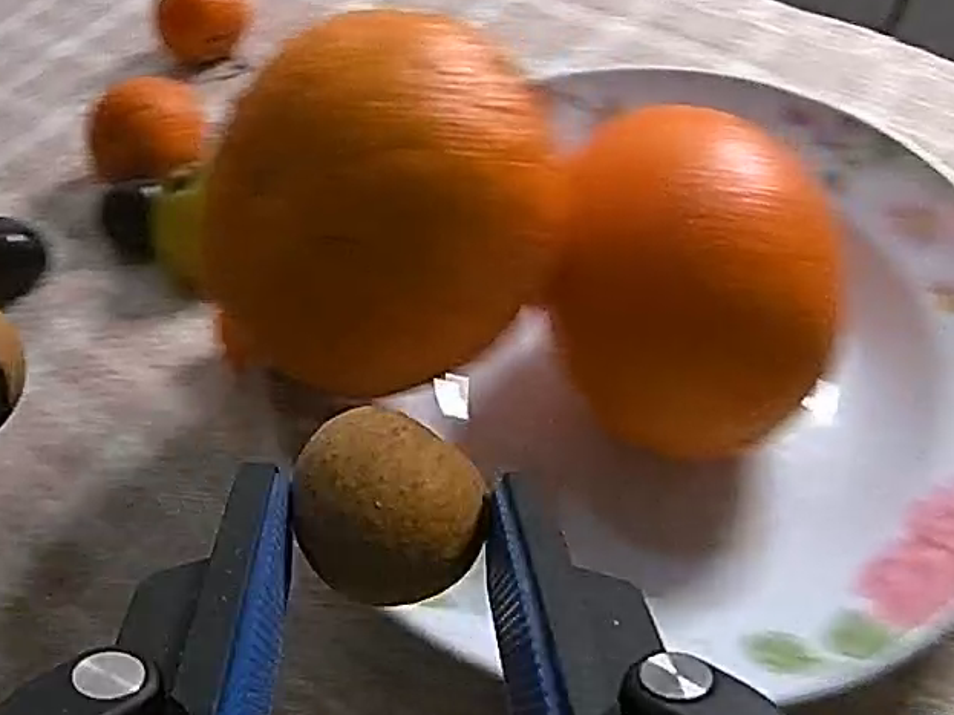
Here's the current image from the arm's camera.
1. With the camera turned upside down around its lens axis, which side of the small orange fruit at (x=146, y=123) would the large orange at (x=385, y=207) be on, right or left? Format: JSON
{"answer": "left"}
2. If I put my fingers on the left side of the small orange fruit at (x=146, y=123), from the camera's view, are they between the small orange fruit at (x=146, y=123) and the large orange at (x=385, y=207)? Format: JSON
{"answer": "no"}
